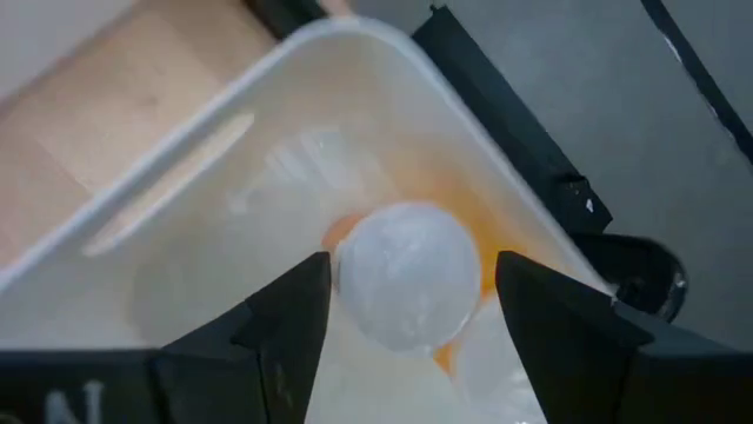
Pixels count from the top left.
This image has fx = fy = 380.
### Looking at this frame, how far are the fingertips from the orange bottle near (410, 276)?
The fingertips are 0.9 cm from the orange bottle near (410, 276).

